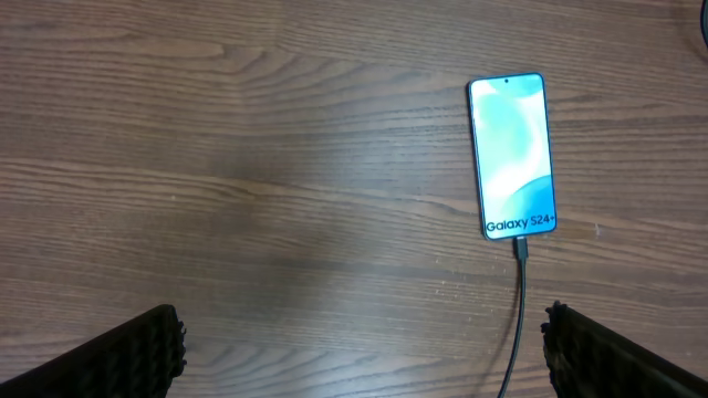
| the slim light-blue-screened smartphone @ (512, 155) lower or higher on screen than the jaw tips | higher |
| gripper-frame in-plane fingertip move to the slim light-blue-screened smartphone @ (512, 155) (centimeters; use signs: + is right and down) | 15, 4 |
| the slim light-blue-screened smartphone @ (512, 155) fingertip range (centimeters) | 31 |
